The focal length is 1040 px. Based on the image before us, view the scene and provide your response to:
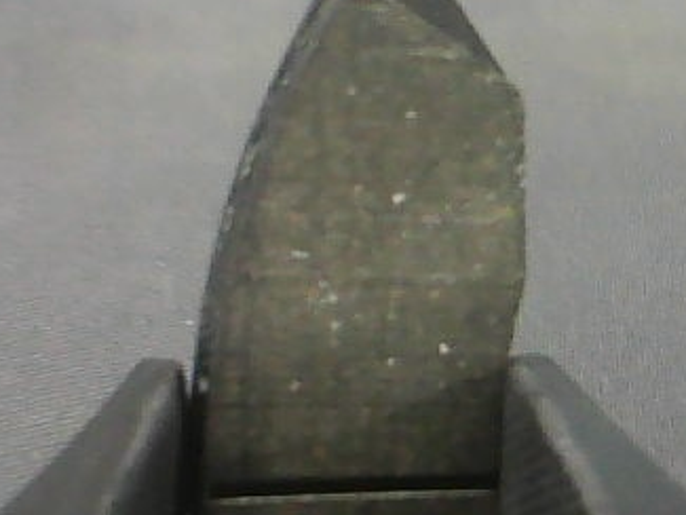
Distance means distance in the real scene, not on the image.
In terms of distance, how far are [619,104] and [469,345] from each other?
380 mm

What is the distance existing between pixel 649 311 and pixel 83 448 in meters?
0.325

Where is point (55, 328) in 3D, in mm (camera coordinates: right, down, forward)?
(-111, 27, 407)

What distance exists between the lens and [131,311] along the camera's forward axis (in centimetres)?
41.1

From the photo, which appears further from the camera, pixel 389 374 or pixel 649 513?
pixel 389 374

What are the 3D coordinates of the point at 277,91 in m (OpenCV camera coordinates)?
(-0.007, -0.018, 0.111)

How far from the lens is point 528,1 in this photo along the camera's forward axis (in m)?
0.527

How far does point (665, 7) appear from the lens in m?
0.517

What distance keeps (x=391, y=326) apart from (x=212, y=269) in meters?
0.020

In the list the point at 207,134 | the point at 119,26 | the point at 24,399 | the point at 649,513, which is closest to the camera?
the point at 649,513

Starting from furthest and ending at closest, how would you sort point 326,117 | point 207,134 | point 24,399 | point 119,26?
point 119,26 > point 207,134 > point 24,399 > point 326,117

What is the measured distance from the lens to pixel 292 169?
0.109 m

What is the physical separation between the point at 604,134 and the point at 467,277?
1.197 ft

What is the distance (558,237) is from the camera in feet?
1.383

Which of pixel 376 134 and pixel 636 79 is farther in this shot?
pixel 636 79

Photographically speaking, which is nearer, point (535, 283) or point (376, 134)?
point (376, 134)

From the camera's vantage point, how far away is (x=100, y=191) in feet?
1.495

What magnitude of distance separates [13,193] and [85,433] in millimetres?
375

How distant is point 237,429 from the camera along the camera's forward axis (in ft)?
0.331

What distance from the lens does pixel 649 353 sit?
1.257ft

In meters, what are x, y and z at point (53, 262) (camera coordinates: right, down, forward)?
(-0.118, 0.002, 0.430)

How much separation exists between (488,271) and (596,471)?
0.091 feet

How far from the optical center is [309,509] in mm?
117
